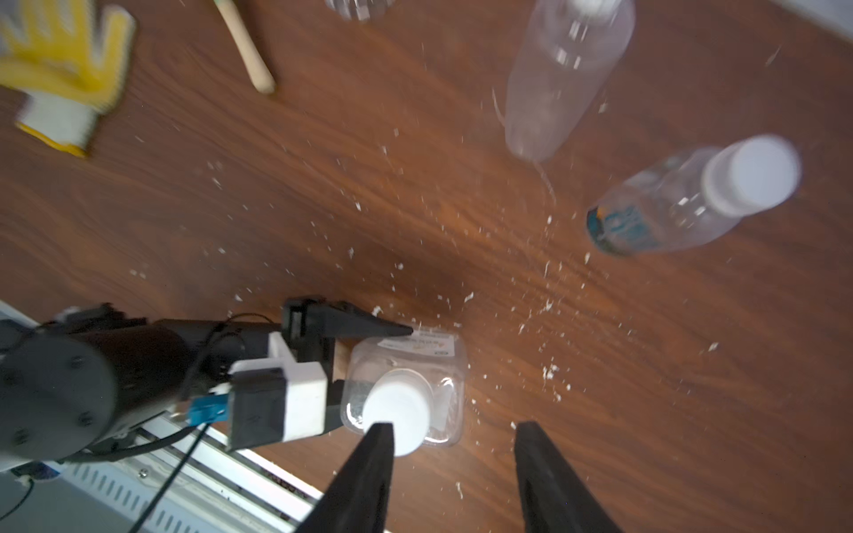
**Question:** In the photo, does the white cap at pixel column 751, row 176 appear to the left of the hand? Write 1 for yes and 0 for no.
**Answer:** 0

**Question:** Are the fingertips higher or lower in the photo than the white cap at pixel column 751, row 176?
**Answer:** lower

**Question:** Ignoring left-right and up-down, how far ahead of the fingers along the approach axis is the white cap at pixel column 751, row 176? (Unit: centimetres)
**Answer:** ~11.6 centimetres

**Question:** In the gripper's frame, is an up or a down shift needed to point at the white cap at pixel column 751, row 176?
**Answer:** up

